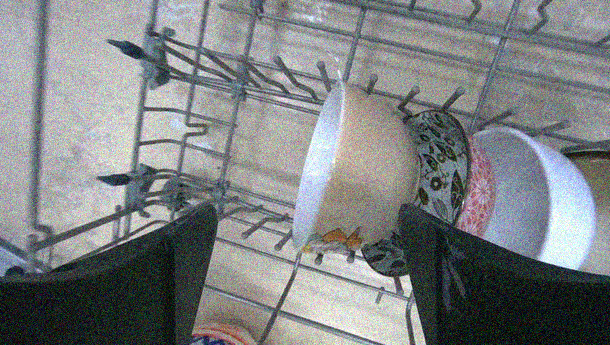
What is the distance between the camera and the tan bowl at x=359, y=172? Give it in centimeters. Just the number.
15.9

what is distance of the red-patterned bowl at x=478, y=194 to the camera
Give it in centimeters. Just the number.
16.6

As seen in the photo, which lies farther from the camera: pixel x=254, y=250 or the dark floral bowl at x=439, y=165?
pixel x=254, y=250

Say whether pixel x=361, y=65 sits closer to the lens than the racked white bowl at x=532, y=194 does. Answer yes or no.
No.

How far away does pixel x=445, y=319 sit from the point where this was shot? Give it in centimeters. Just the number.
9.9

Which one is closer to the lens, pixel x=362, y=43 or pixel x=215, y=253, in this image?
pixel x=362, y=43

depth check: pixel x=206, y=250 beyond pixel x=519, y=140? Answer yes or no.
No.

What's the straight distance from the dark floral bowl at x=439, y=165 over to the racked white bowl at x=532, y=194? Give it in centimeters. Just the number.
5.0

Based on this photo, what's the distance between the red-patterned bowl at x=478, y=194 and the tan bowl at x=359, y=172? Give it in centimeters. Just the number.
6.6

